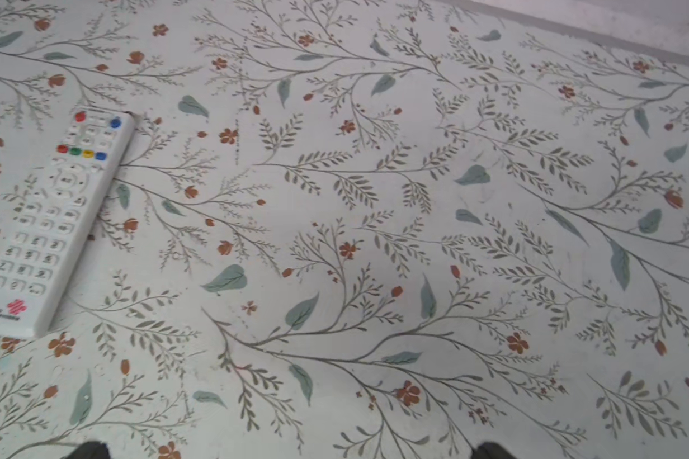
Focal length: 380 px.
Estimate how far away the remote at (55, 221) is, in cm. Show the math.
Physical span: about 5.1 cm
Endpoints: (24, 208), (87, 236)
Span in pixels = sqrt((87 - 24)^2 + (236 - 208)^2) = 69 px
Depth = focal length * physical span / span in pixels = 380 * 5.1 / 69 = 28.1 cm
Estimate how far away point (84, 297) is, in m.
0.279
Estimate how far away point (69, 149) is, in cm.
30.3
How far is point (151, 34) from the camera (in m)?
0.376
